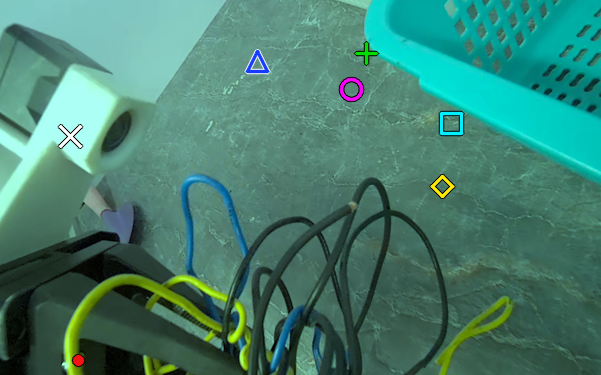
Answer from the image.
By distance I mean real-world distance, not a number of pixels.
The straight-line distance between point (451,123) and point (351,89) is 10.4 cm.
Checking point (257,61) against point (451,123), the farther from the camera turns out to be point (257,61).
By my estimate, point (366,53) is 35.4 cm from the camera.
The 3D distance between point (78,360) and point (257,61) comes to 38.0 cm.
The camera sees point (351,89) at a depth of 34.5 cm.
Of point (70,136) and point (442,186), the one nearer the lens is point (70,136).
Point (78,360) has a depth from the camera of 13.3 cm.
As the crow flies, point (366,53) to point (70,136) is 28.0 cm.
